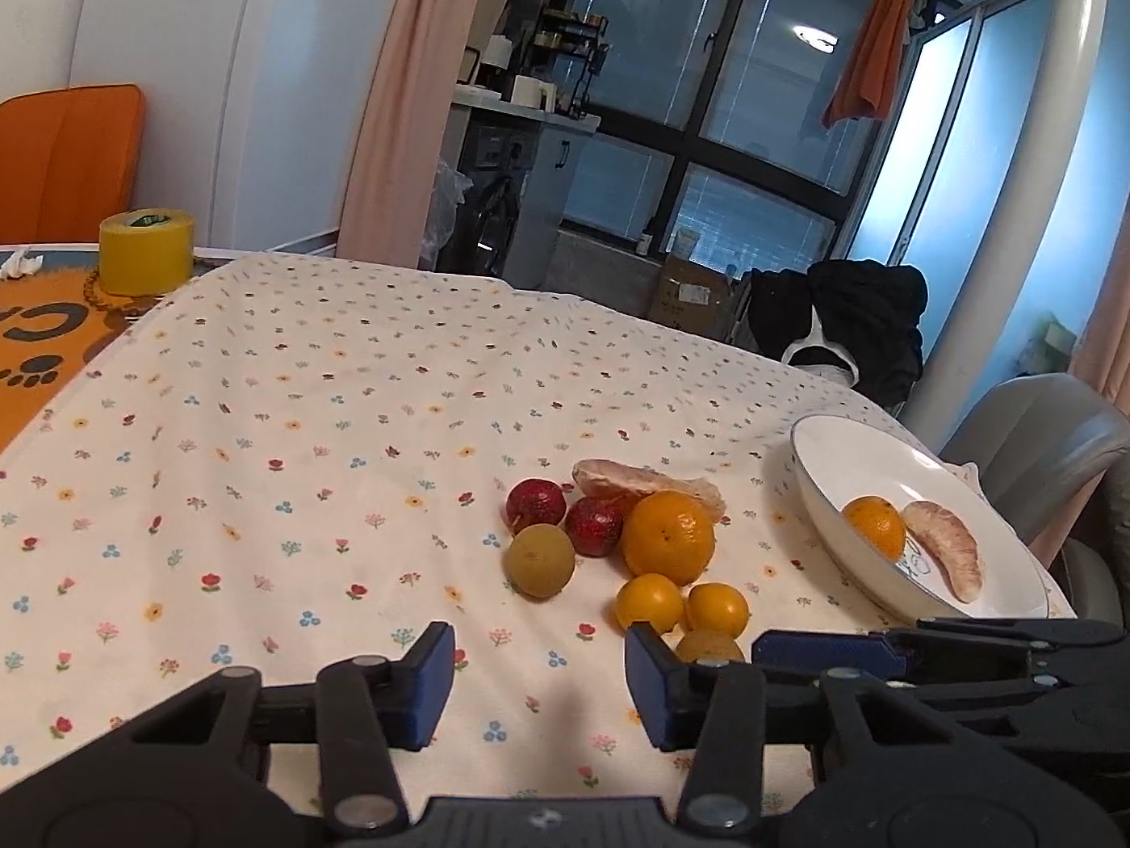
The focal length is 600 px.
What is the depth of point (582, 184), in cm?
263.0
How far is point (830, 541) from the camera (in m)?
0.290
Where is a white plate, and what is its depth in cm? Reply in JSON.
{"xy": [842, 458], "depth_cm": 37.5}
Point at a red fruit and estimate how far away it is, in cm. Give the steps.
Location: (533, 501)
Edges: (506, 510), (563, 496)
Size in pixels = √((563 − 506)² + (510 − 496)²) = 59 px
Physical size ≈ 2.5 cm
Distance = focal length × physical size ÷ size in pixels = 600 × 2.5 ÷ 59 = 25.4 cm
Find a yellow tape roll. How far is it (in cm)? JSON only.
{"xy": [147, 246], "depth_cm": 33.5}
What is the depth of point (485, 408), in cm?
32.5
